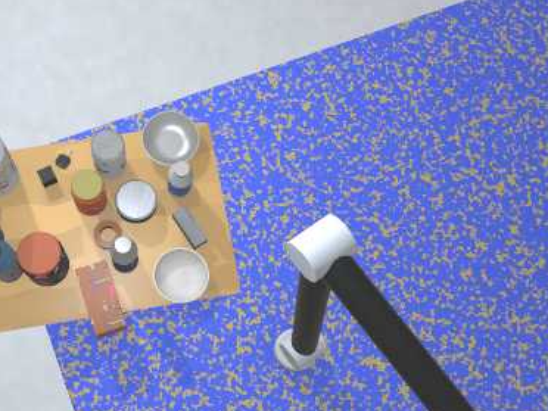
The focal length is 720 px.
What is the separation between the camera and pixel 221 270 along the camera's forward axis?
143.4cm

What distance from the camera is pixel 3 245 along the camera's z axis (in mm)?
1238

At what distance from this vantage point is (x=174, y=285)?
1.405m

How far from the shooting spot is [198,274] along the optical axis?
141.6cm

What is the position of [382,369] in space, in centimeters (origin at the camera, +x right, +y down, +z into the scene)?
(20.8, 32.0, 143.9)

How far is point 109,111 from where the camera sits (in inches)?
93.62

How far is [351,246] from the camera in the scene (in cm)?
91.9

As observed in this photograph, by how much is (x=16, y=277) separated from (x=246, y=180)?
0.507m

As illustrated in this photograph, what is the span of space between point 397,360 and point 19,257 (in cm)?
69.8

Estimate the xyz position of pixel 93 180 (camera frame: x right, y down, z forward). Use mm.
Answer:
(-339, -48, 1320)

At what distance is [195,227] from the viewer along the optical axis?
1417 mm

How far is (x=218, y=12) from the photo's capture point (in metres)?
2.543

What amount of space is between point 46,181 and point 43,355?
3.079 feet
